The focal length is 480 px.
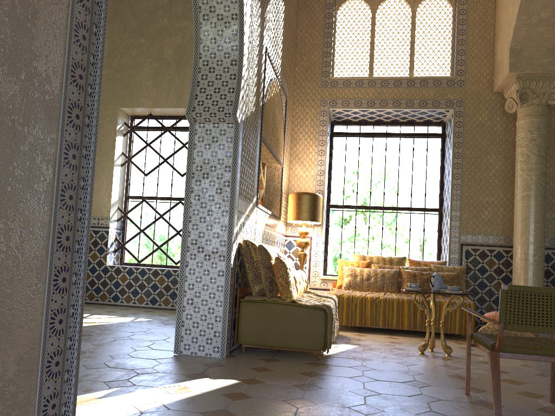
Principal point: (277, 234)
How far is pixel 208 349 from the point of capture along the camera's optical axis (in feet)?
20.5

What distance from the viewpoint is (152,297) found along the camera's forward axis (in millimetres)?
11680

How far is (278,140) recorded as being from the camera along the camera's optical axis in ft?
31.5

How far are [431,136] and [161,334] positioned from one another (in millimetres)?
8025

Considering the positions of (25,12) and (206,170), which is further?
(206,170)

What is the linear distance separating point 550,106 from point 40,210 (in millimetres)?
11112

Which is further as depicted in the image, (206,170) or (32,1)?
(206,170)

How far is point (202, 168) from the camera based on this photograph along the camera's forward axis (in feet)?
21.1

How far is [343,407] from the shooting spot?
14.3 feet

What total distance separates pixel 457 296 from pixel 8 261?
652 cm

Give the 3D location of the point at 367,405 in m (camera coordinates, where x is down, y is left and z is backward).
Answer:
(1.60, -0.84, -4.47)

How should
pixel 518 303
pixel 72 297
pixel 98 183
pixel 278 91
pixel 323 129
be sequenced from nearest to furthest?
pixel 72 297, pixel 518 303, pixel 278 91, pixel 323 129, pixel 98 183

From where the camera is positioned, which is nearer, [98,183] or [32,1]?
[32,1]

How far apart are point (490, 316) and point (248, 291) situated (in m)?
4.37

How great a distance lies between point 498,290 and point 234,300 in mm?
6599

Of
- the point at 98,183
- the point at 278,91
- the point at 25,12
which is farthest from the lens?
the point at 98,183

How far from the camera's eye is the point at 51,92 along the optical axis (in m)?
2.55

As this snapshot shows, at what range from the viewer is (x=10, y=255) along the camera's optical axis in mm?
2307

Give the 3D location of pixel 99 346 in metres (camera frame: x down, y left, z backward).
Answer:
(1.53, 2.43, -6.54)

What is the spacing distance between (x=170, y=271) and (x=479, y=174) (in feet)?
24.6

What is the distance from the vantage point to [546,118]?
9686mm

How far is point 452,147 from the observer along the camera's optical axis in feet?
35.4

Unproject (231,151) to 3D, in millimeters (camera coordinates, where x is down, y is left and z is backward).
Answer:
(-1111, 610, -6388)
